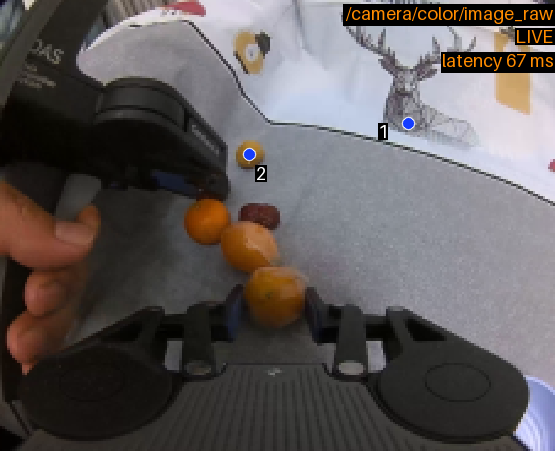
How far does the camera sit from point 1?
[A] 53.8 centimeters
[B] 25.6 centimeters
[B]

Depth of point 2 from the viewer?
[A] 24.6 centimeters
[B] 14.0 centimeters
[A]

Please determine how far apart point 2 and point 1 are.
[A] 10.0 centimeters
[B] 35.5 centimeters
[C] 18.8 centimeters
[C]

